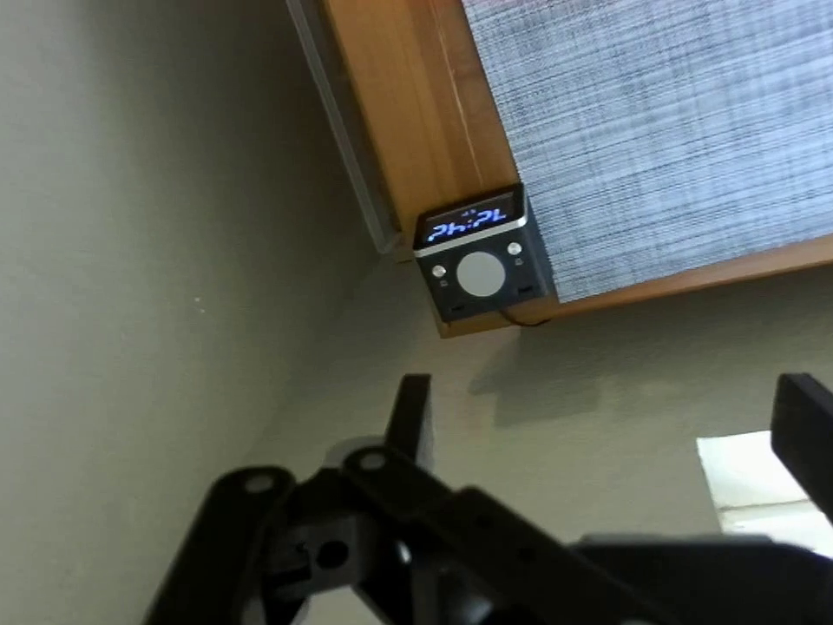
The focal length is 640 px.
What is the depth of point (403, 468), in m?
0.113
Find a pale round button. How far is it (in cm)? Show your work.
Location: (481, 275)
Edge pixels: (464, 257), (498, 291)
Span in the image = sqrt((498 - 464)**2 + (291 - 257)**2) = 48 px
Physical span ~ 4.0 cm
Distance from the camera = focal length * physical span / span in the image = 640 * 4.0 / 48 = 53.3 cm
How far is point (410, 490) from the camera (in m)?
0.106
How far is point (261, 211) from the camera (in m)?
0.809
